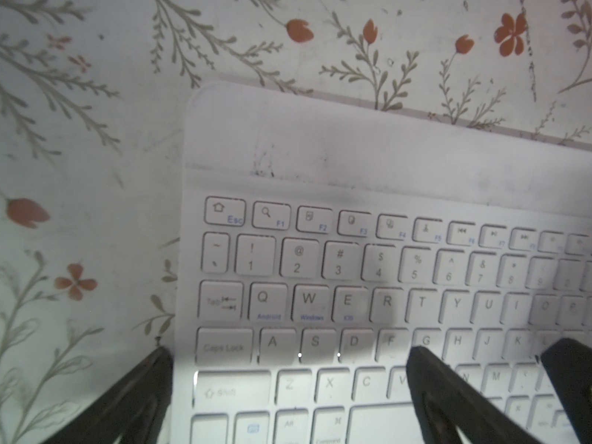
Determine whether the spot at (171, 133) is positioned at a distance of less than 6.9 inches from the camera. Yes or no? Answer: Yes
How far into the scene is the spot at (190, 413), counting from the camera (inches)? Just the number. Answer: 3.6
How far is the spot at (566, 400) from me, looking through this camera (inches)? Just the number. Answer: 4.5
Which one's further back, the spot at (178, 21) or the spot at (524, 213)? Answer: spot at (524, 213)
is the camera less than 7 inches away from the spot at (57, 314)
Yes or no? Answer: Yes
Please compute the straight-line distance between the spot at (57, 314) and the spot at (197, 417). (Unit: inches) Just the number. Answer: 2.3
Report the depth value at the spot at (197, 417). (Unit: inches) Just the number. Answer: 3.7
